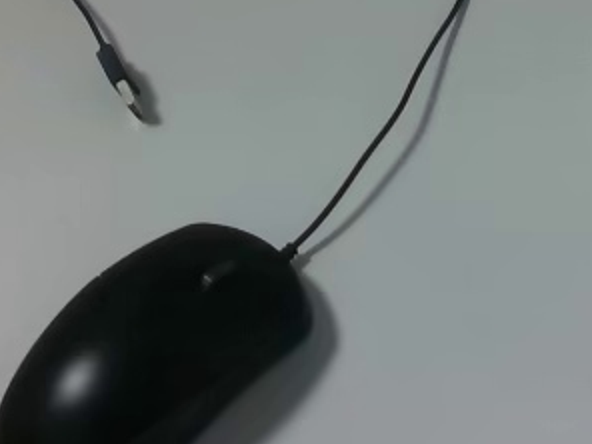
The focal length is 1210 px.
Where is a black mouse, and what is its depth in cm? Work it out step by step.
Pixel: (159, 343)
Endpoints: (73, 301), (196, 435)
Span in the image = sqrt((196 - 73)^2 + (435 - 301)^2) = 182 px
True span: about 5.7 cm
Distance = focal length * true span / span in the image = 1210 * 5.7 / 182 = 37.9 cm
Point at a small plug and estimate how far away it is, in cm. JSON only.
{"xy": [111, 61], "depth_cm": 47.7}
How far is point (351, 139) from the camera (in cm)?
46.6
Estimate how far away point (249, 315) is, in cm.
38.8
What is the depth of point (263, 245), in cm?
40.6
